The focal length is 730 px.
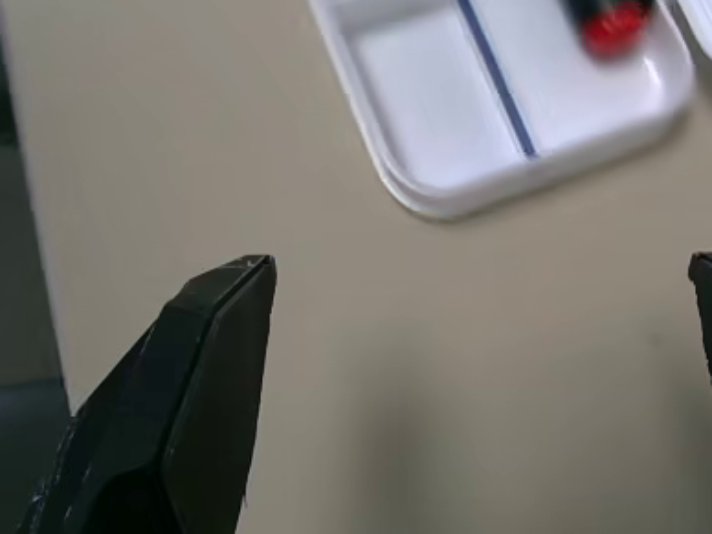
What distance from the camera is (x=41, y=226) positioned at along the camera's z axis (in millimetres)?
198

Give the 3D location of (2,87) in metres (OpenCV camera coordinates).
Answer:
(-0.192, -0.099, 0.410)

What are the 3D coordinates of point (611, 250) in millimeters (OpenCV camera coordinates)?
(67, -4, 185)

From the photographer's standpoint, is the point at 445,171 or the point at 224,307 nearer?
the point at 224,307

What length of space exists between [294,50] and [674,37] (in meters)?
0.104

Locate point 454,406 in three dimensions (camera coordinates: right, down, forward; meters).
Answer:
(0.025, 0.035, 0.180)

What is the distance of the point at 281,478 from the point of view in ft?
0.587

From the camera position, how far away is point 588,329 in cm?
18.1

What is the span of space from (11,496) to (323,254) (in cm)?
22.7

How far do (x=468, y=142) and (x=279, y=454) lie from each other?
93 mm

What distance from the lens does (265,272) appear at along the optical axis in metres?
0.117

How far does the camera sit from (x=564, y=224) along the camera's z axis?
18.7 centimetres

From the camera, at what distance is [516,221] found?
0.619 feet

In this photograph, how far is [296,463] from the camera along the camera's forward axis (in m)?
0.179

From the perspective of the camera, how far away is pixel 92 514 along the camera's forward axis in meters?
0.073

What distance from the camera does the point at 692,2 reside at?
17.7cm

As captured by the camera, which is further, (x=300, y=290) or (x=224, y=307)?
(x=300, y=290)

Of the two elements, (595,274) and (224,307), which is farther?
(595,274)

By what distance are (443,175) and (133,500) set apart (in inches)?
5.11

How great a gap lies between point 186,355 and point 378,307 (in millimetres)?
99

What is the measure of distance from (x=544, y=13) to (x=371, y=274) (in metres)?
0.088
